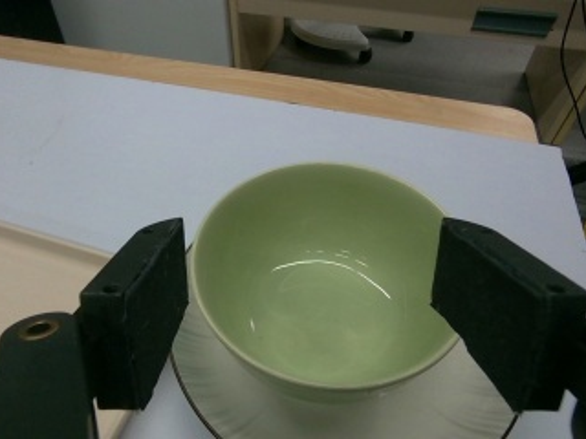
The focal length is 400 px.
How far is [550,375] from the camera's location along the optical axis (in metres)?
0.07

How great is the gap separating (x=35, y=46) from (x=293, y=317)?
554 millimetres

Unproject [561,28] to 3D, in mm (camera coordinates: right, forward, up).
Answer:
(742, 1127, 530)

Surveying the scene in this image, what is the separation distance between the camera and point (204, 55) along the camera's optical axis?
144.3 centimetres

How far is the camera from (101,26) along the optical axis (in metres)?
1.43

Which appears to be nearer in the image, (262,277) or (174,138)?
(262,277)

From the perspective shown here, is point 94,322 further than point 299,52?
No

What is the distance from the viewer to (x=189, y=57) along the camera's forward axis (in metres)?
1.46

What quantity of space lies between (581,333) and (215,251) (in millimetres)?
143

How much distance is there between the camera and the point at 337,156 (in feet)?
1.09

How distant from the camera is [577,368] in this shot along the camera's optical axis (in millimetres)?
70

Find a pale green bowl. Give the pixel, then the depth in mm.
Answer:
(317, 275), 227 mm

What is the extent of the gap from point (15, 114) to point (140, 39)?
1245 millimetres

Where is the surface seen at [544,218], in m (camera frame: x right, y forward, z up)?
(0.178, 0.288, 0.001)

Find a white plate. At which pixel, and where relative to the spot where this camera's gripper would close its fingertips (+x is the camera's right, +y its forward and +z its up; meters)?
(237, 403), offset (-0.030, 0.073, -0.080)

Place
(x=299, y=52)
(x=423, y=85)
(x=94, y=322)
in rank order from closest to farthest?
1. (x=94, y=322)
2. (x=423, y=85)
3. (x=299, y=52)

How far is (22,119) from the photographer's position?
36.9 cm

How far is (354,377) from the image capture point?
19.1 centimetres

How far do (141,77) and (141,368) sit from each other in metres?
0.46
